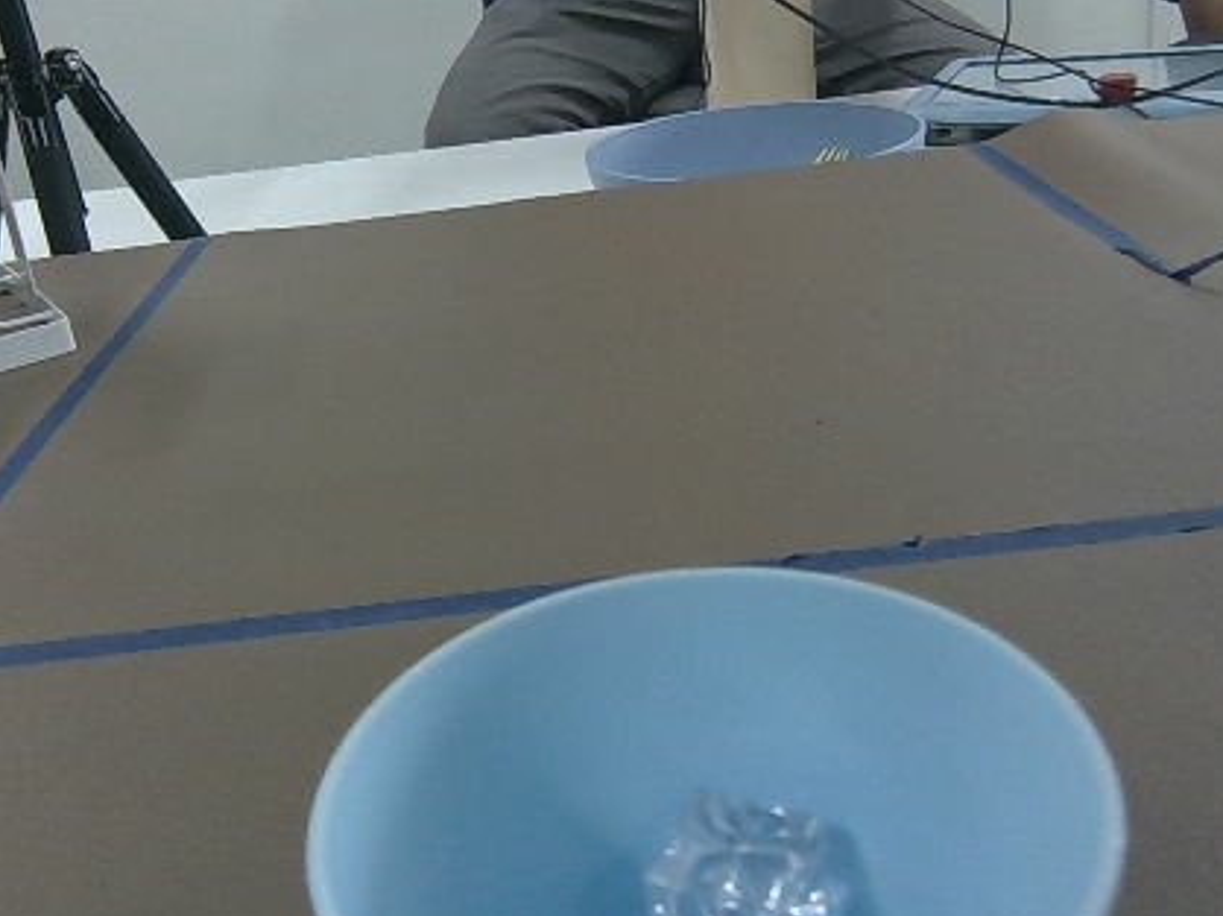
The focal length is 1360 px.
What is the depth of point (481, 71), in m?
1.43
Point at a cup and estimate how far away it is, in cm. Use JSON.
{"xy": [501, 891], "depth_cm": 15.7}
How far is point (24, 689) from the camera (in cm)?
32.6
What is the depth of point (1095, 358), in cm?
42.8
